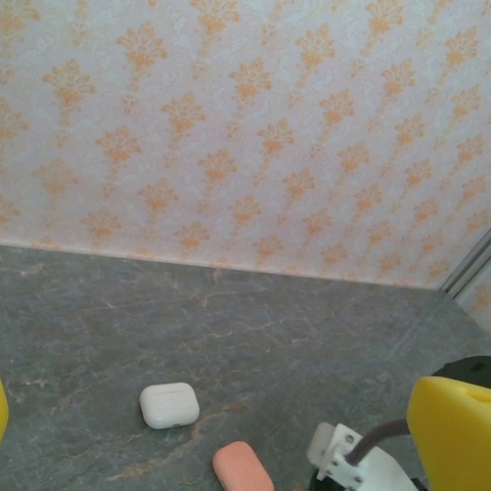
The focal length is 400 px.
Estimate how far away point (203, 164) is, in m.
0.576
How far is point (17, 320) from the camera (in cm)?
45.1
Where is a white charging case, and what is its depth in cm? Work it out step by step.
Pixel: (169, 404)
Edges: (141, 409), (196, 400)
Apparent size = √((196 - 141)² + (409 - 400)²) = 56 px
True size ≈ 5.8 cm
Distance = focal length × true size / apparent size = 400 × 5.8 / 56 = 41.4 cm
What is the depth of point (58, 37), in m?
0.440
